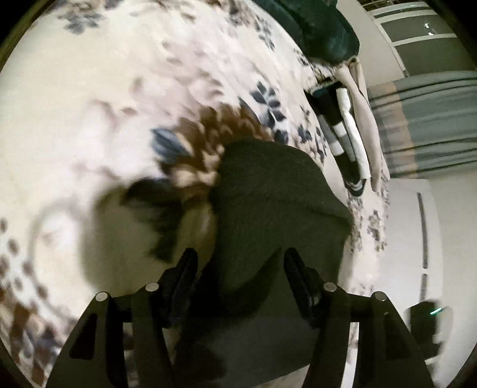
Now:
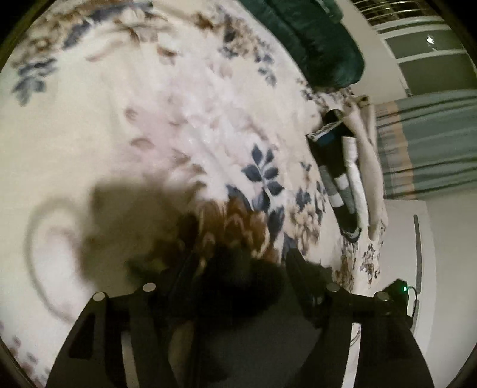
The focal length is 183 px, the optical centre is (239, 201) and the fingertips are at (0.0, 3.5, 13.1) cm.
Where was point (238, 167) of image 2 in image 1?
[247, 91]
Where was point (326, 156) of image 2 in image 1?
[323, 107]
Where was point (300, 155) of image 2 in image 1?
[299, 101]
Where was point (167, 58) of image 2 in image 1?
[189, 19]
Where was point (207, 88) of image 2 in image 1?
[219, 40]
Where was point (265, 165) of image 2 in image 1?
[268, 96]
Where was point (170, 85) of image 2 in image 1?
[192, 34]
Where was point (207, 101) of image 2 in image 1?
[220, 47]
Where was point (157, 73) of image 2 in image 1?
[182, 27]
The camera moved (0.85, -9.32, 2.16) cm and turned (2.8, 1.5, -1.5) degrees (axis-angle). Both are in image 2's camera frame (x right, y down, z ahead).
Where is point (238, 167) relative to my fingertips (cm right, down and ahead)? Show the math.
In image 1: (247, 91)
Lens distortion: too large to triangulate
Depth ≈ 18.3 cm
Right of the camera = (x - centre x) * depth / focal length = (238 - 239) * 18.3 / 183 = -0.1 cm
Down from the camera = (y - centre y) * depth / focal length = (167 - 201) * 18.3 / 183 = -3.4 cm
Offset = (right, down, depth) - fingertips = (-0.1, -3.4, 18.3) - (0.0, 3.5, 13.1) = (-0.1, -6.9, 5.2) cm
Would closing now pinch that exact spot? no
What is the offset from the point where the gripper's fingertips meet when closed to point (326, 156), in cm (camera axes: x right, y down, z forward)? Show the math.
In image 1: (323, 107)
Lens distortion: too large to triangulate
Depth ≈ 30.3 cm
Right of the camera ≈ 16.1 cm
Down from the camera ≈ -8.4 cm
Offset = (right, down, depth) - fingertips = (16.1, -8.4, 30.3) - (0.0, 3.5, 13.1) = (16.1, -11.9, 17.2) cm
Would closing now pinch that exact spot? no
